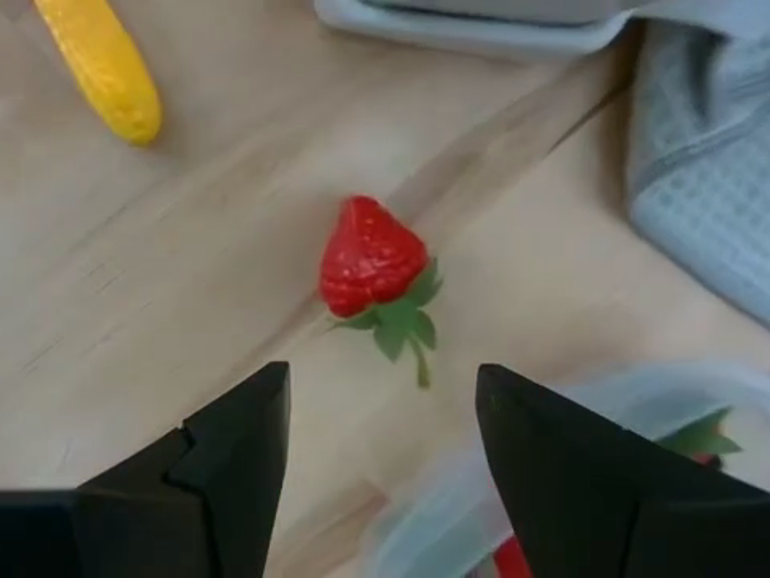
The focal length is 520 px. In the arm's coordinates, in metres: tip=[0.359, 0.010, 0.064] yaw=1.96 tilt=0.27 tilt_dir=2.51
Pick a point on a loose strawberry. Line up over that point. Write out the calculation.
Loose strawberry: pixel (371, 256)
Spot straight below the gripper: (325, 315)
Offset right in the picture ~ 0.006 m
Offset up in the picture ~ 0.022 m
Picture right, in the arm's axes = (cos(yaw), sin(yaw)) = (cos(1.96), sin(1.96)) = (-0.379, 0.925)
Picture up, in the arm's axes = (-sin(yaw), cos(yaw)) = (-0.925, -0.379)
Move = offset right * picture right + offset up * picture up = 0.006 * (-0.379, 0.925) + 0.022 * (-0.925, -0.379) = (-0.023, -0.003) m
New position = tip + move = (0.359, 0.010) + (-0.023, -0.003) = (0.336, 0.007) m
Distance to move = sqrt((-0.023)**2 + (-0.003)**2) = 0.023 m
Lined up to begin with (within 0.02 m)? 0.023 >= 0.02, so no
